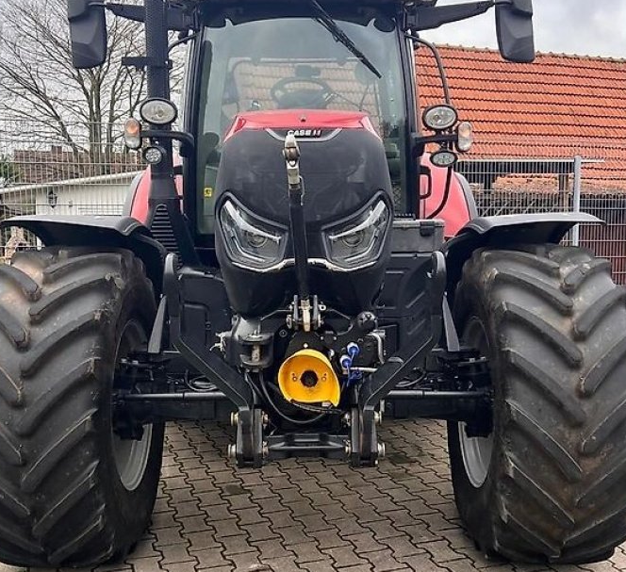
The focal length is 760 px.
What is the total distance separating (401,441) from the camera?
508 cm

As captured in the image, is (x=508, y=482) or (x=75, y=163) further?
(x=75, y=163)

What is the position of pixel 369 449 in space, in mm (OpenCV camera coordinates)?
(208, 605, 2843)

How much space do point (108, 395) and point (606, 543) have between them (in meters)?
2.00

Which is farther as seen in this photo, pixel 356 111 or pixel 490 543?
pixel 356 111

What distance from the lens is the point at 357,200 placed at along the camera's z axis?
279 centimetres

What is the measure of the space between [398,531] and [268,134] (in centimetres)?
195

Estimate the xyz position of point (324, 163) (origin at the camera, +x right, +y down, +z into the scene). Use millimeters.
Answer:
(43, -448, 2765)

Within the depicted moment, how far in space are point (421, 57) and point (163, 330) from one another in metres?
8.88

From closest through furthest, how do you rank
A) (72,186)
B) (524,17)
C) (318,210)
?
(318,210) → (524,17) → (72,186)

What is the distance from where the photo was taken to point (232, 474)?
4.39 meters

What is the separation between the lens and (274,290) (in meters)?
2.81

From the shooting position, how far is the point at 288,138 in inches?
94.4

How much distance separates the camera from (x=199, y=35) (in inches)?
149

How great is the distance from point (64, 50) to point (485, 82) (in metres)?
11.8

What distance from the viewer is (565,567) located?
3186 mm

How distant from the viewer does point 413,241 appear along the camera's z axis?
140 inches

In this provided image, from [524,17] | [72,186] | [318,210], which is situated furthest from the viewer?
[72,186]

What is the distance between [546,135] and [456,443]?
8973mm

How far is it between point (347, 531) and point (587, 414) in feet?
4.39

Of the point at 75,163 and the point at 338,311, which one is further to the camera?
the point at 75,163

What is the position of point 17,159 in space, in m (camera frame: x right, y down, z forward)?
(-2.93, -1.25, 7.46)

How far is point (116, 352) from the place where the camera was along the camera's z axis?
3.02 metres
